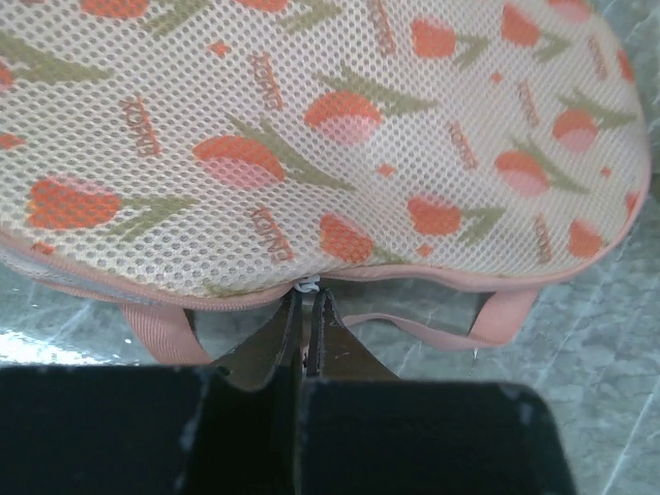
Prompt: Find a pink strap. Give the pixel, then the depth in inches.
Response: (154,333), 6 inches

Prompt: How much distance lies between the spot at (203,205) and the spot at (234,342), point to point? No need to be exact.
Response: 3 inches

